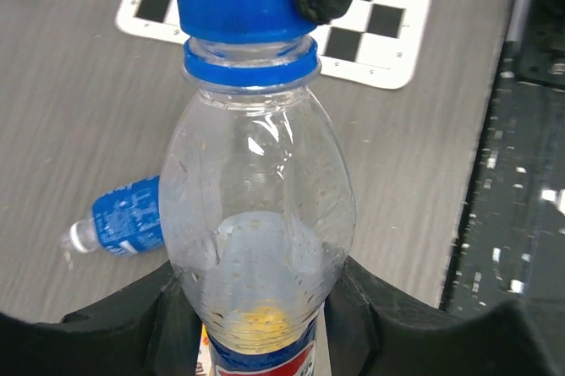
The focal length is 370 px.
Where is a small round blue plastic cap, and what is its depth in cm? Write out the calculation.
Location: (230, 21)
Endpoints: (180, 21), (310, 21)
Apparent size = 310 - 180 = 130 px
Real size: about 2.5 cm
Depth = focal length * real size / apparent size = 370 * 2.5 / 130 = 7.1 cm
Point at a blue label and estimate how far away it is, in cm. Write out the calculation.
Location: (125, 210)
Endpoints: (123, 187), (139, 252)
Apparent size = sqrt((139 - 123)^2 + (252 - 187)^2) = 67 px
Real size: about 6.2 cm
Depth = focal length * real size / apparent size = 370 * 6.2 / 67 = 34.2 cm
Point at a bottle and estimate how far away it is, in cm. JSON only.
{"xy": [257, 206], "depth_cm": 8.3}
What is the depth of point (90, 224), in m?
0.338
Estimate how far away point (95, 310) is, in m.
0.077
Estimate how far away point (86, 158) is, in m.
0.401
